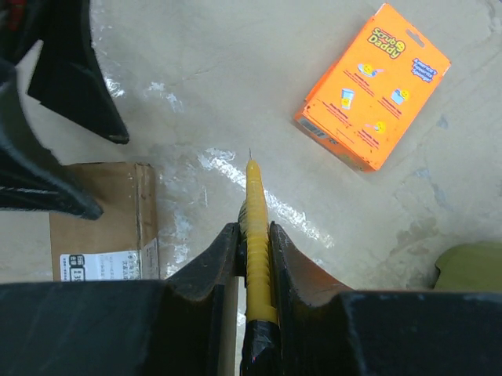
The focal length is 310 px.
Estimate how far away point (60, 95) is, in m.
0.23
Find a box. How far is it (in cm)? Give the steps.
Location: (365, 102)
Opposite edges: (330, 150), (418, 32)
Apparent size = √((418 - 330)² + (150 - 32)²) = 147 px
Physical size ≈ 15.9 cm
Depth = focal length · physical size / apparent size = 310 · 15.9 / 147 = 33.5 cm
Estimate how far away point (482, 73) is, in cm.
39.3
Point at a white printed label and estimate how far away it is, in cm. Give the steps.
Location: (114, 265)
Opposite edges: (61, 269), (139, 264)
Apparent size = √((139 - 61)² + (269 - 264)²) = 78 px
Physical size ≈ 6.2 cm
Depth = focal length · physical size / apparent size = 310 · 6.2 / 78 = 24.6 cm
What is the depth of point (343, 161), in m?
0.36
